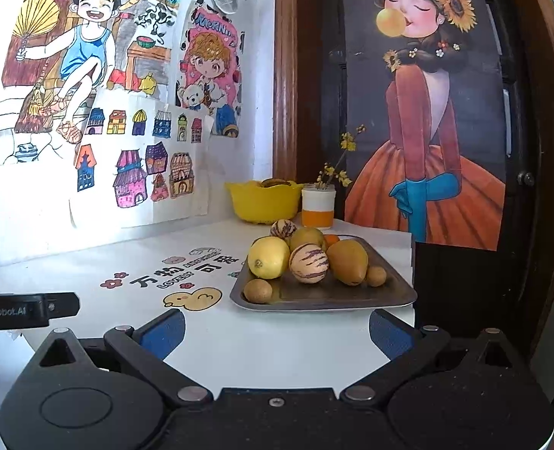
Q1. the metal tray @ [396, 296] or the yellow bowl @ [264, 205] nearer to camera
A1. The metal tray.

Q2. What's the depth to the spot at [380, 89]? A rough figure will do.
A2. 88 cm.

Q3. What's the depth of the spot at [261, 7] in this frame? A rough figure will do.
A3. 78 cm.

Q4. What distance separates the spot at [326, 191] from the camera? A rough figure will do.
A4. 66 cm.

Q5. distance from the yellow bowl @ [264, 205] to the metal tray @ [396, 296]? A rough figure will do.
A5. 44 cm.

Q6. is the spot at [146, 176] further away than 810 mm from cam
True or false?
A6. False.

